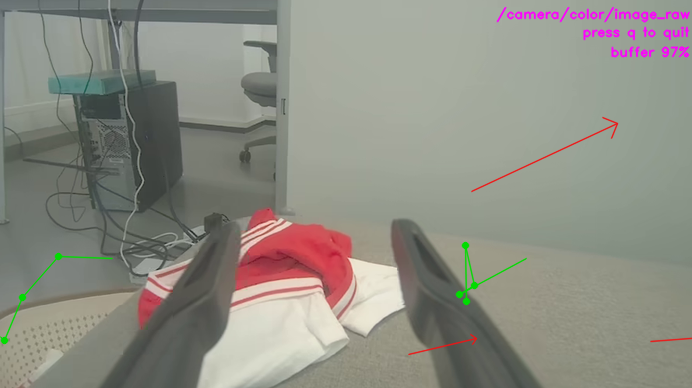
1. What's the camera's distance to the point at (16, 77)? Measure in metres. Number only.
2.08
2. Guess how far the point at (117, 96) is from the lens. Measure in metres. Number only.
1.24
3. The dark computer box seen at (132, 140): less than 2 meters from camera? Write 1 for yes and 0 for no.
1
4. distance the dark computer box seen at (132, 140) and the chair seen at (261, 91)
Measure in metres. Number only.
0.80
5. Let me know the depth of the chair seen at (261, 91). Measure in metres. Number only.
1.96
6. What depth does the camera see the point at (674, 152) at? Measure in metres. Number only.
0.72
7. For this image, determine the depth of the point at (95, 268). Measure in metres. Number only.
1.08
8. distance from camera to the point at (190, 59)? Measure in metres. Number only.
2.97
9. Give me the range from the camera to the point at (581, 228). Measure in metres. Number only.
0.80
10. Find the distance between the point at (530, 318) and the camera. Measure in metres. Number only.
0.36
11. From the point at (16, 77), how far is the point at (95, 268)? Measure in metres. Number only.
1.81
